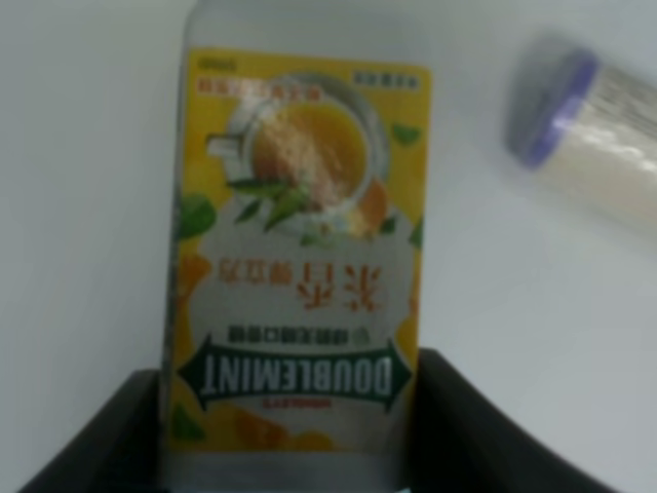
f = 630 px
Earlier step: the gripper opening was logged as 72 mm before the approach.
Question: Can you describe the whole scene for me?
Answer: A container with a yellow and white label, printed upside down from this view, sits at the gripper's dark fingers over a plain pale surface. Its label shows a cup of tea, leaves and orange fruit. Part of a pale cylinder with a purple-blue end is visible at the right edge.

Question: Estimate how far from the lens the purple-ended cylinder seen at (595,123) is. Roughly is fine.
Answer: ~0.30 m

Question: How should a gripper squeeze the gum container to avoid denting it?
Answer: Gently, by its sides

Question: Compute the depth of the point at (545,176) in camera coordinates. Roughly is fine.
Answer: ~0.32 m

Question: Would you say the point at (600,450) sits under 0.2 m away from the camera?
Answer: nope

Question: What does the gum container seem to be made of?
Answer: Probably plastic

Question: how far apart the point at (125,366) and the purple-ended cylinder seen at (595,123)
Roughly is fine.
Answer: ~0.25 m

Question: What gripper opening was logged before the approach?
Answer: 72 mm

